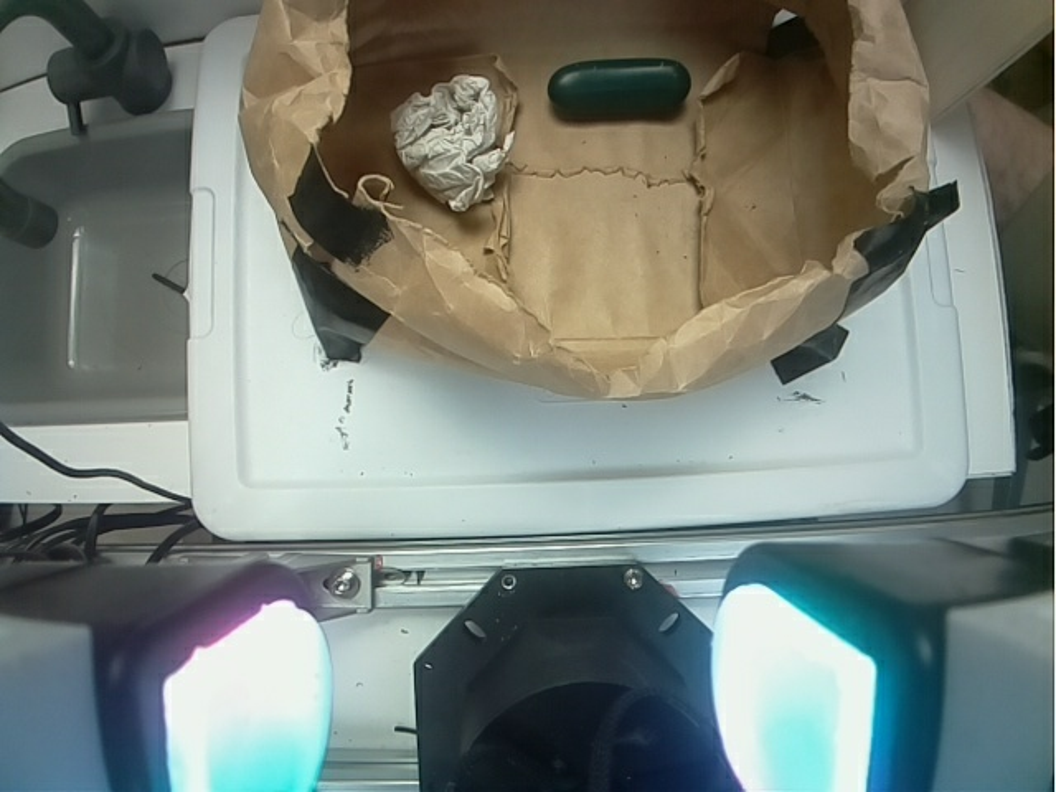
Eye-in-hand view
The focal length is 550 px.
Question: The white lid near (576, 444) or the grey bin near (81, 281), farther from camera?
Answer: The grey bin is further.

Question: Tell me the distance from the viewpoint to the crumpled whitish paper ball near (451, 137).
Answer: The camera is 25.6 cm from the crumpled whitish paper ball near (451, 137).

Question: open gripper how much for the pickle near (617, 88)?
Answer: The pickle near (617, 88): about 2.9 cm.

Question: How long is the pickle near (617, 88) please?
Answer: Approximately 7.4 cm.

